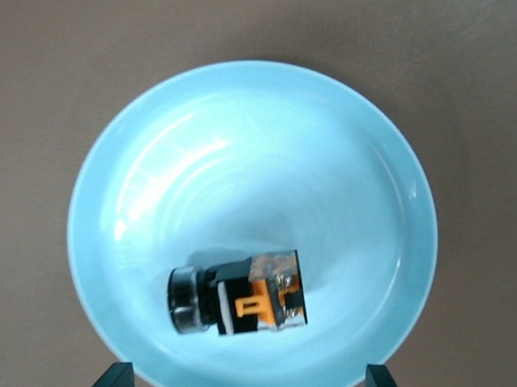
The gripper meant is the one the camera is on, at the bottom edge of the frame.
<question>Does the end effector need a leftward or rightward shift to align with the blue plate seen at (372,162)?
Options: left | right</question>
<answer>right</answer>
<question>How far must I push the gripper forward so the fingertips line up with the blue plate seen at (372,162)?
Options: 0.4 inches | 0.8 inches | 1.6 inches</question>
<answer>1.6 inches</answer>
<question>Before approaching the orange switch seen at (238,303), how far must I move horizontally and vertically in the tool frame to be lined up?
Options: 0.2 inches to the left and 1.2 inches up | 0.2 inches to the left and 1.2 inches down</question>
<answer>0.2 inches to the left and 1.2 inches up</answer>
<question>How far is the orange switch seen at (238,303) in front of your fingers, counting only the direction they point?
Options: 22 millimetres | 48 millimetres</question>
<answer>22 millimetres</answer>
